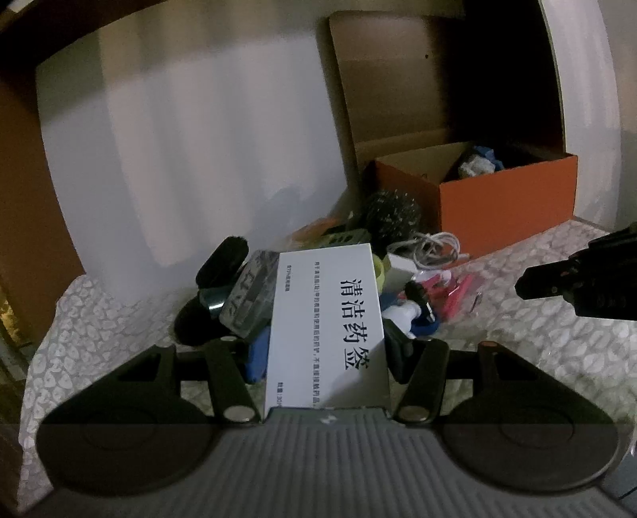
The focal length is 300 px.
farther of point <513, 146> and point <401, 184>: point <513, 146>
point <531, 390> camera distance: 0.058 m
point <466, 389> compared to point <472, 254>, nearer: point <466, 389>
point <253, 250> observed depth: 0.473 m
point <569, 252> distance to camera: 0.308 m
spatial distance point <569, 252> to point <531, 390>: 0.370 m
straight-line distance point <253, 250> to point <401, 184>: 0.253 m
